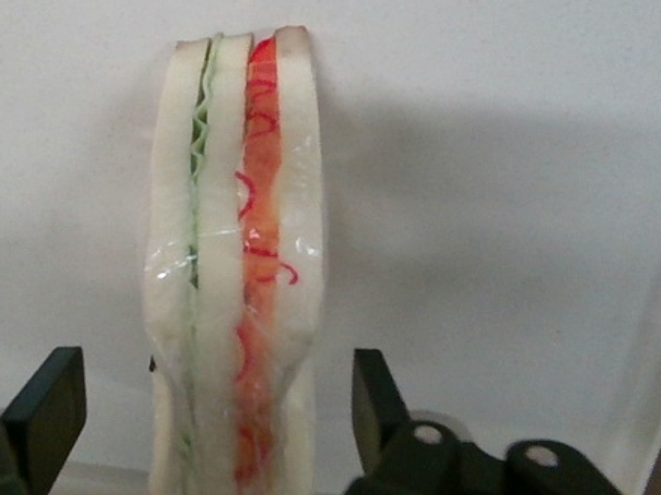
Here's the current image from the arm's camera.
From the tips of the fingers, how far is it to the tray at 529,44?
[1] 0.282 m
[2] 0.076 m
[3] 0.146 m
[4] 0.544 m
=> 3
